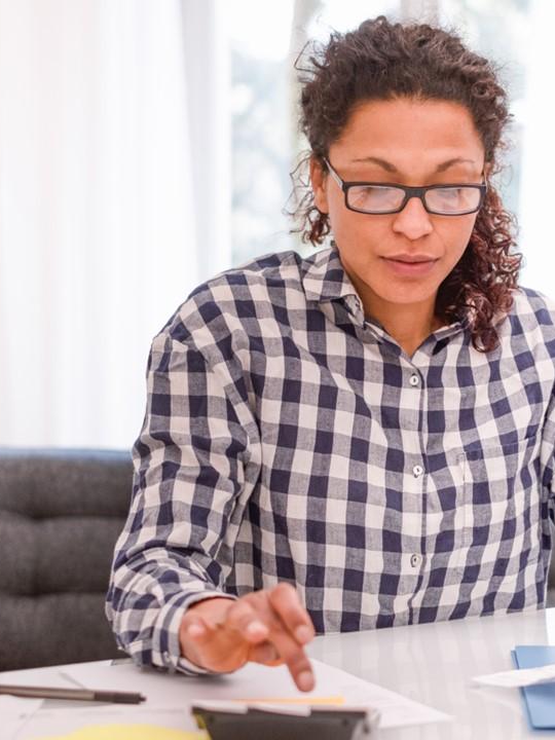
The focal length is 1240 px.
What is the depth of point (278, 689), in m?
1.03
